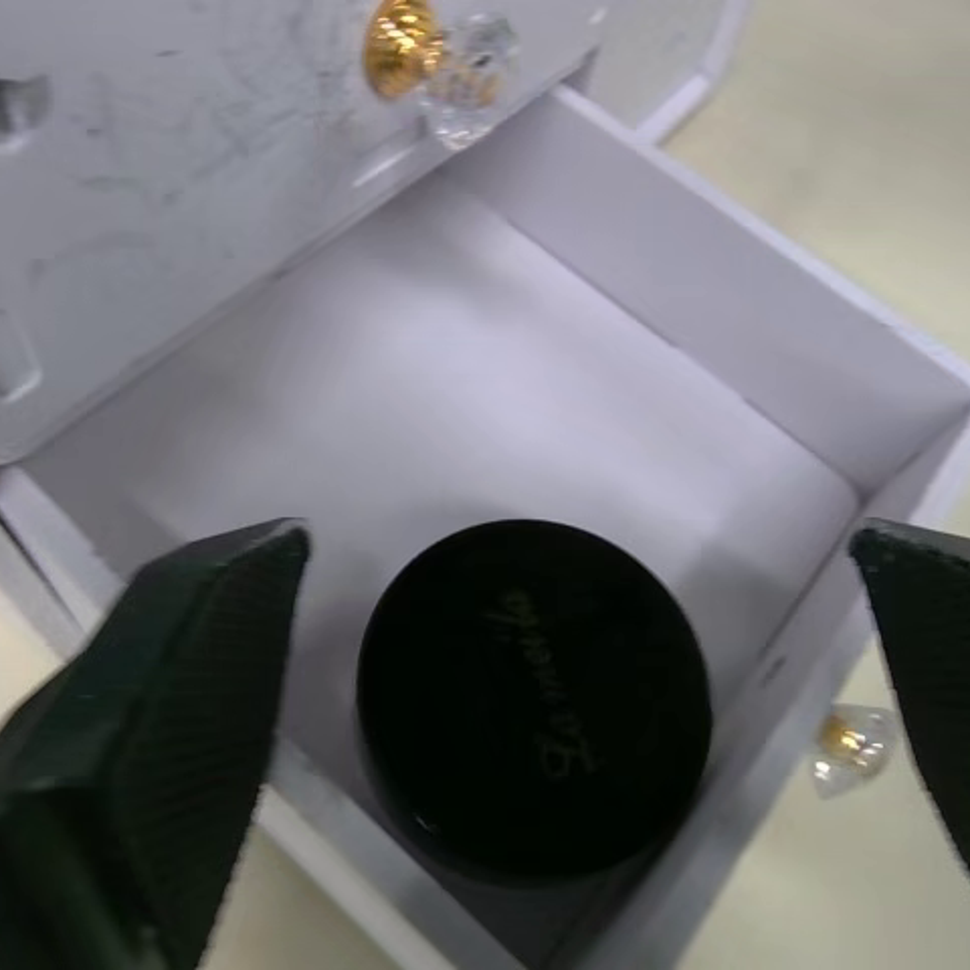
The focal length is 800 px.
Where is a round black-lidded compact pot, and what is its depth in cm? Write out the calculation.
Position in the image: (536, 718)
Endpoints: (510, 522), (555, 877)
Size in the image = sqrt((555 - 510)^2 + (877 - 522)^2) = 358 px
True size ≈ 4.5 cm
Depth = focal length * true size / size in the image = 800 * 4.5 / 358 = 10.1 cm
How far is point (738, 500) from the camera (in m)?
0.177
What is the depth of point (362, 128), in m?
0.119
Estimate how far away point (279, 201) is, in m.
0.113
